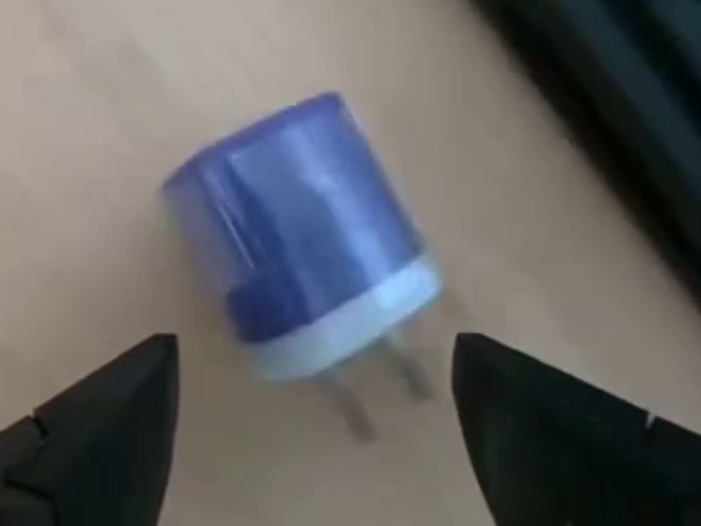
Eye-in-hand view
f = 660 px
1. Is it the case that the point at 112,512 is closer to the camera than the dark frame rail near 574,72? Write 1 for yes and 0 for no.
1
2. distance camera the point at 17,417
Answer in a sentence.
The point at 17,417 is at a depth of 11.1cm.
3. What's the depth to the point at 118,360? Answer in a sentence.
The distance between the lens and the point at 118,360 is 8.9cm.
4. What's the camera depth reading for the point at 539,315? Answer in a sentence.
The point at 539,315 appears at a camera distance of 13.4cm.
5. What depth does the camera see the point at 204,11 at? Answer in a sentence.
The z-distance from the camera to the point at 204,11 is 11.8cm.
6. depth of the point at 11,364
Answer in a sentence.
From the lens, the point at 11,364 is about 11.1cm away.
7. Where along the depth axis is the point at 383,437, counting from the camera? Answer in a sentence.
Along the camera's viewing axis, the point at 383,437 is 12.7cm out.
